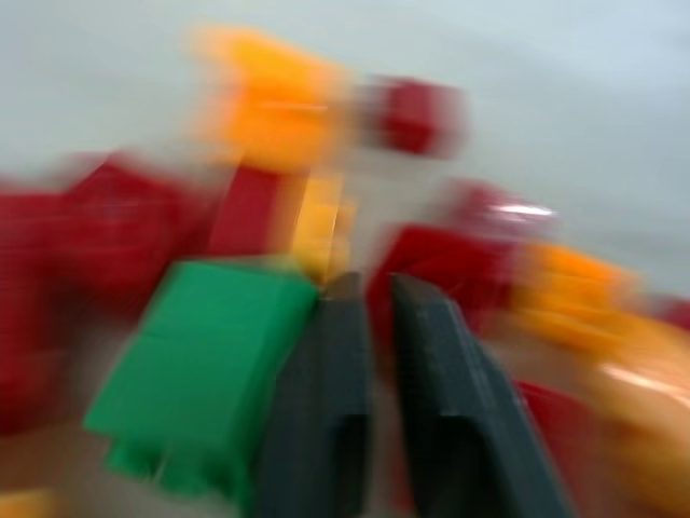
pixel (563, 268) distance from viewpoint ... 13.1 centimetres.
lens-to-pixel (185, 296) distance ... 9.1 centimetres.
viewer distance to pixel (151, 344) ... 8.3 centimetres.
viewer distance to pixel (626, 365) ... 11.1 centimetres.
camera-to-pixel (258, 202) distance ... 12.5 centimetres.
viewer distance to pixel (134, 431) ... 7.2 centimetres.
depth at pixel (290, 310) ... 8.5 centimetres.
